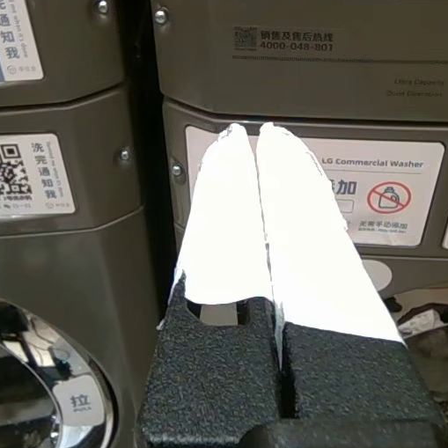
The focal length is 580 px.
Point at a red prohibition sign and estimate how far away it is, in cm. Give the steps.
Location: (390, 203)
Edges: (368, 198), (411, 198)
Span in pixels = 411 - 368 = 43 px
Actual span ≈ 3.4 cm
Distance from the camera = focal length * actual span / span in pixels = 580 * 3.4 / 43 = 45.9 cm
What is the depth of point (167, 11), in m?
0.401
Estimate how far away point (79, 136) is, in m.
0.475
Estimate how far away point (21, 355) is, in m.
0.662
